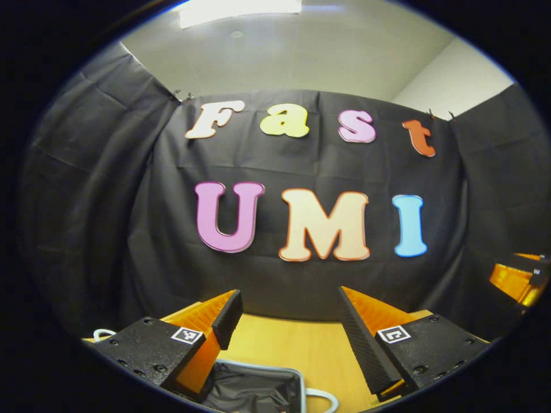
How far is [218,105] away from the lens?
0.881 metres

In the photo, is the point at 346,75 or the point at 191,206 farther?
the point at 346,75

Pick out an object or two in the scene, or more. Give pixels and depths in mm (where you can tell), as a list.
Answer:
- table [290,344]: 425 mm
- suitcase [250,390]
- black cloth wall [95,229]
- light loop handle [323,394]

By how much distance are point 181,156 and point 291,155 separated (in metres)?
0.538

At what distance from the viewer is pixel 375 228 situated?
2.063ft

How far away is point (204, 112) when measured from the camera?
2.884 ft

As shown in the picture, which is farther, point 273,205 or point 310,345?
point 273,205

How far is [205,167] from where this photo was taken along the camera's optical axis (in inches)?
30.19

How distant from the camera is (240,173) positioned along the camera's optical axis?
736mm

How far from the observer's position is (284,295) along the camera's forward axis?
63.7 cm

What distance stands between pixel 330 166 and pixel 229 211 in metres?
0.457

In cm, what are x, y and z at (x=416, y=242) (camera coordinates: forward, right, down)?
(57.9, 58.0, 17.0)

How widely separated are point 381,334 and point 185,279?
34.42 inches

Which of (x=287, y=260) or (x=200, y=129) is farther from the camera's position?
(x=200, y=129)

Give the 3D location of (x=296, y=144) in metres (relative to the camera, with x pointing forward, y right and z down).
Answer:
(0.748, 0.087, -0.303)

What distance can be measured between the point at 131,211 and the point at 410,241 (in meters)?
1.318

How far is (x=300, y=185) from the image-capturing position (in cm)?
69.5

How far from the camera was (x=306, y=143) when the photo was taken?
2.443 feet
